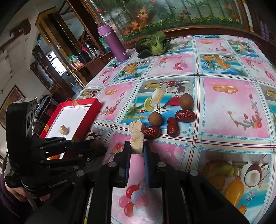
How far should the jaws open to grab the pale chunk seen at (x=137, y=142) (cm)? 1.5cm.
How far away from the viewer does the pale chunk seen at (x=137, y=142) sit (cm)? 12.0cm.
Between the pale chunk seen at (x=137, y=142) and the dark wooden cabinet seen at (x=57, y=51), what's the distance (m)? 2.499m.
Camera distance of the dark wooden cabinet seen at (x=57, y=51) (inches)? 55.8in.
